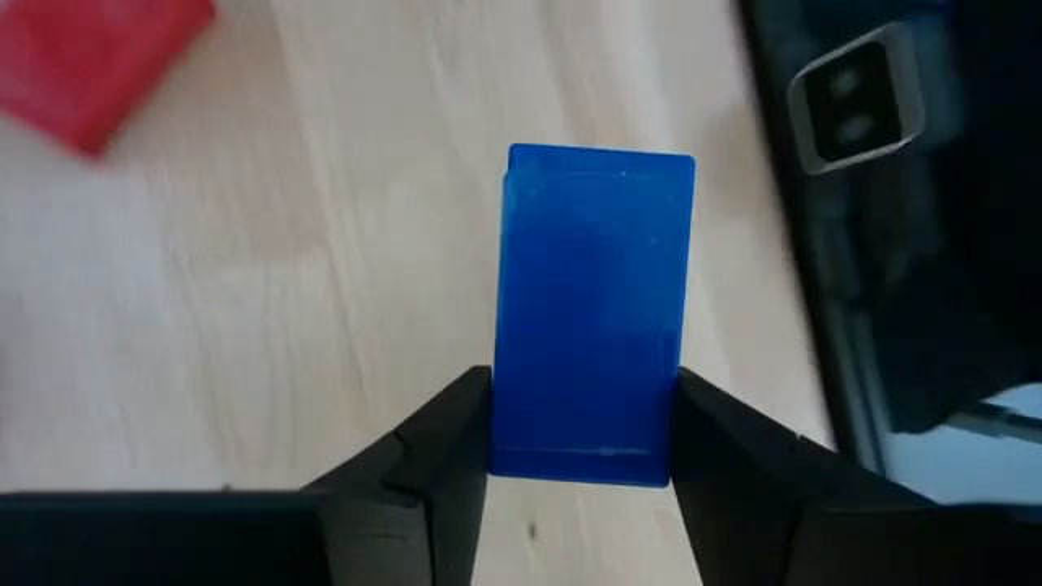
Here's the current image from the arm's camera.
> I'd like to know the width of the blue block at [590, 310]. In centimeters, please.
About 3.4 cm, judging by the image.
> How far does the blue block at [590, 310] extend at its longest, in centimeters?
6.1 cm, roughly.
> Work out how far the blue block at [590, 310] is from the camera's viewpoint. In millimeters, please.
I'd say 96 mm.
